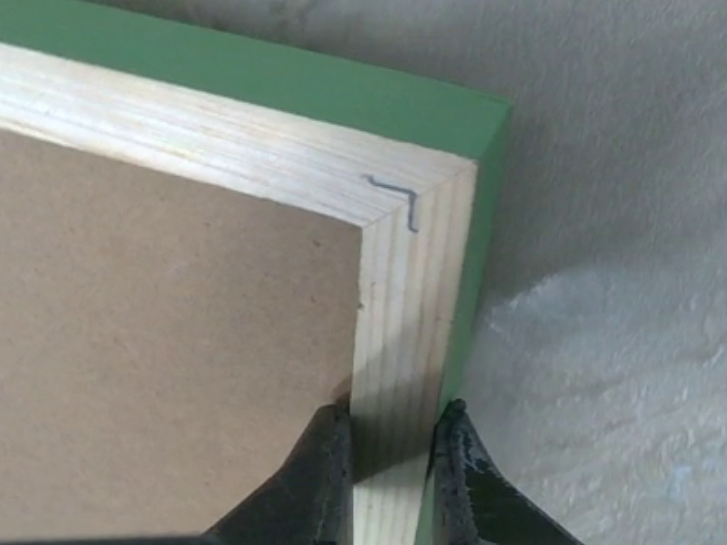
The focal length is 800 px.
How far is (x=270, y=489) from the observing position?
0.328ft

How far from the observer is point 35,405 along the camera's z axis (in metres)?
0.202

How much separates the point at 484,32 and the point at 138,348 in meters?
0.100

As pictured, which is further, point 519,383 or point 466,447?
point 519,383

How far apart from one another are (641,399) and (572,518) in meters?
0.042

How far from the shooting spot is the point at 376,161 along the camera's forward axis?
0.121 metres

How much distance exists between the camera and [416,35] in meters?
0.139

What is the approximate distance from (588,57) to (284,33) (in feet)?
0.179

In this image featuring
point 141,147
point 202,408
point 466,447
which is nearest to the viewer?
point 466,447

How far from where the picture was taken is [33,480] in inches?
8.69

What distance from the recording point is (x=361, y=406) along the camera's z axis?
14.5 cm

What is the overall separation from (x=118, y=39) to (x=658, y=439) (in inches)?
5.21

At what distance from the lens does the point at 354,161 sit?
0.123 metres

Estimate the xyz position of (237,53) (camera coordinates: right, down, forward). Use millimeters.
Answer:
(-21, -36, 133)

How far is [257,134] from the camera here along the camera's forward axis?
12.6 centimetres

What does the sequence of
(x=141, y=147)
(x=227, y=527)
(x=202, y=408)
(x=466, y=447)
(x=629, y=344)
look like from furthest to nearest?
(x=202, y=408) → (x=629, y=344) → (x=141, y=147) → (x=466, y=447) → (x=227, y=527)

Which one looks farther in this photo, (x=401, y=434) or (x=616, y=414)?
(x=616, y=414)

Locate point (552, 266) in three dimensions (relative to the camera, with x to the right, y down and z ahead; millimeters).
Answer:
(37, -1, 153)

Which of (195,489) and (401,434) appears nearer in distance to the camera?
(401,434)

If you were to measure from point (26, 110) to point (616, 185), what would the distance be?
0.104 m

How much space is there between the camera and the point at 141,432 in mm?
194

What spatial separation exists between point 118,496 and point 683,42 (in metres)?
0.173

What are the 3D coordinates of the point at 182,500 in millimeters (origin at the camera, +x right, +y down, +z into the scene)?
(-46, 58, 204)
